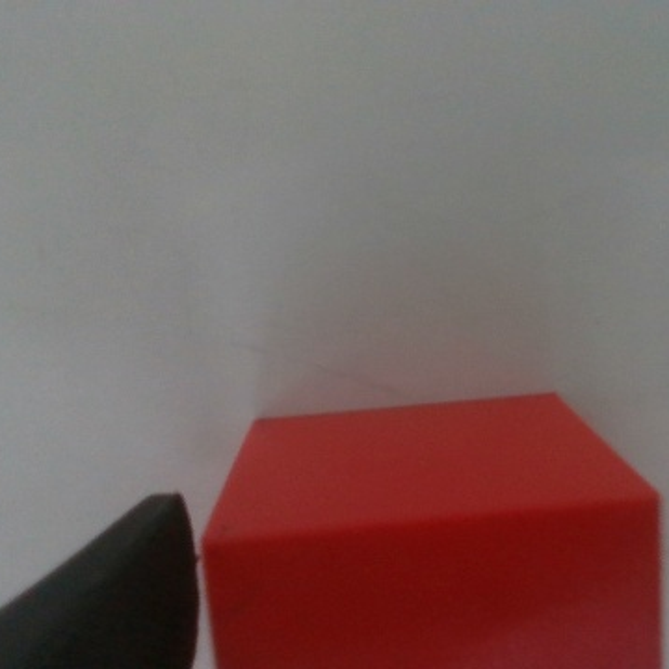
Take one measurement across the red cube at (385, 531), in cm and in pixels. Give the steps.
Physical span: about 5.6 cm
Edge pixels: (207, 531), (660, 531)
Span in pixels = 660 - 207 = 453 px
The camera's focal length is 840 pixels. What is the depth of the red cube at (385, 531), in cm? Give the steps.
Depth = focal length * physical span / span in pixels = 840 * 5.6 / 453 = 10.4 cm
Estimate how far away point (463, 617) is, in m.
0.100
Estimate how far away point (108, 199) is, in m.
0.133
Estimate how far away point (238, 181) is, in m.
0.136
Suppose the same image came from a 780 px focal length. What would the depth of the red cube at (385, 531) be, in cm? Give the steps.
Depth = focal length * physical span / span in pixels = 780 * 5.6 / 453 = 9.6 cm
